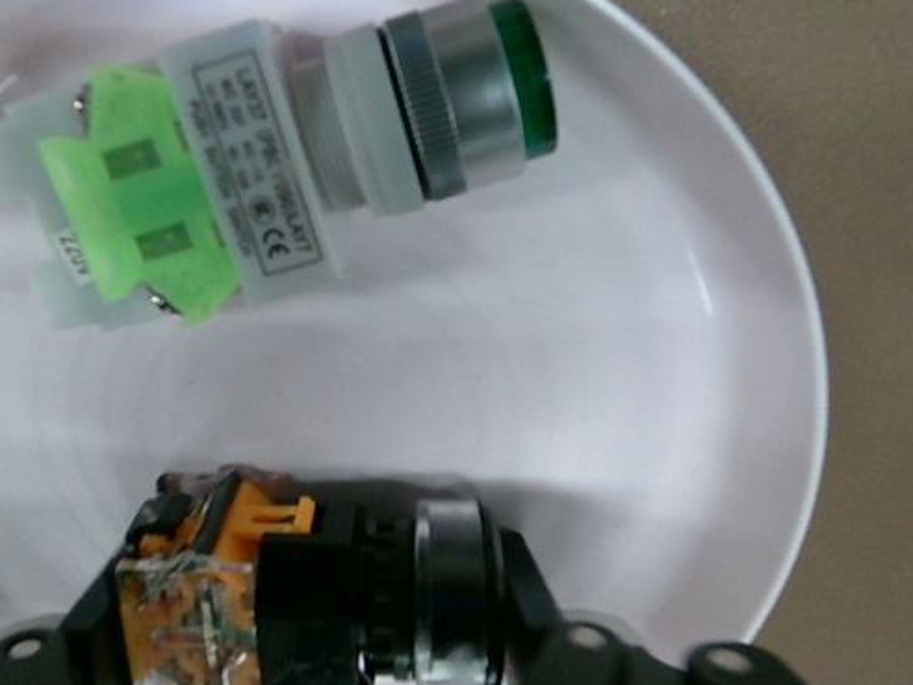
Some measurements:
In the picture, does the path from the orange switch seen at 305,607 to the green switch seen at 258,173 go down or up?
up
Estimate the width of the green switch seen at 258,173: is it above 9 centimetres? (Y/N)
N.
